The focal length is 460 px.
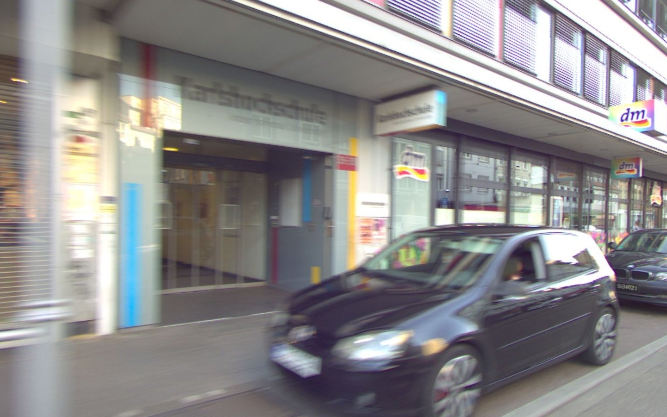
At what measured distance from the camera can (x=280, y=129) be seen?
6.96 m

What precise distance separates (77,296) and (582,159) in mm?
13609

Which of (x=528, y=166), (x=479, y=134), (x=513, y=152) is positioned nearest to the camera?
(x=479, y=134)

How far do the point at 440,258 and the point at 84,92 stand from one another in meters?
4.54

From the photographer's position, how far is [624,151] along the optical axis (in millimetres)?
13641

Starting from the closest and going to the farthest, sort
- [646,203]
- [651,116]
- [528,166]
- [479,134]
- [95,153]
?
[95,153] < [479,134] < [528,166] < [651,116] < [646,203]

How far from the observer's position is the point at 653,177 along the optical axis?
17.5 metres

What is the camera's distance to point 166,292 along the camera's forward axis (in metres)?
8.03

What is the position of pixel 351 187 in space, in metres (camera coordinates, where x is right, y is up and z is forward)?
(0.30, 0.34, 7.79)

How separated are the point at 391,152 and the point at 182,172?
6.88m

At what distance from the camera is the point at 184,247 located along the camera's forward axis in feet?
41.8

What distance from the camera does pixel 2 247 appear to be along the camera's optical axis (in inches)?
207

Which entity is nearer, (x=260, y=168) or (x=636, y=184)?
(x=260, y=168)

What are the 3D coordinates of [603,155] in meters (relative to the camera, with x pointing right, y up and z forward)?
(8.42, 1.58, 14.19)

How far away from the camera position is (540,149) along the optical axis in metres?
12.1

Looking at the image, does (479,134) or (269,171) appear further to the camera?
(479,134)

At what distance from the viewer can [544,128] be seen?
10.6m

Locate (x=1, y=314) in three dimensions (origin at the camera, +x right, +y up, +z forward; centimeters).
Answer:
(-376, -116, 526)

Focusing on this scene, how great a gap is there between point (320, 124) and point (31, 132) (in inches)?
153

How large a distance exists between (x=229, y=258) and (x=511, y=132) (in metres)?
7.16

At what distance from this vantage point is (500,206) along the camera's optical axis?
12.7 m

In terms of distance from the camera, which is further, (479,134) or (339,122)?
(479,134)

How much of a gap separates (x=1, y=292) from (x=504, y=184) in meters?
9.80
